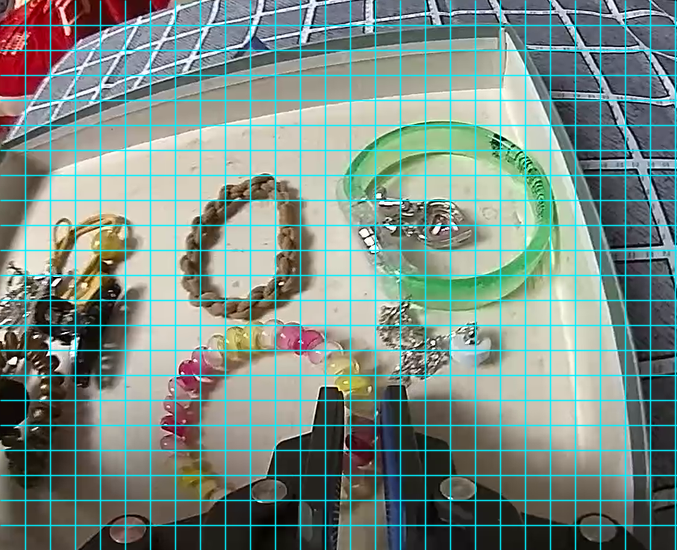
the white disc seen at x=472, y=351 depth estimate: 13.1 cm
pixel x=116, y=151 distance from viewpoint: 22.9 cm
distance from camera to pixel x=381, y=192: 16.0 cm
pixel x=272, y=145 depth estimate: 19.9 cm
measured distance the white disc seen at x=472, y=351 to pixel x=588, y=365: 3.6 cm
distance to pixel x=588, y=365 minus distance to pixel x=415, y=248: -4.1 cm
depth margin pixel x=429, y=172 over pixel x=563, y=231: 3.8 cm
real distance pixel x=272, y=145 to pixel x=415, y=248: 8.5 cm
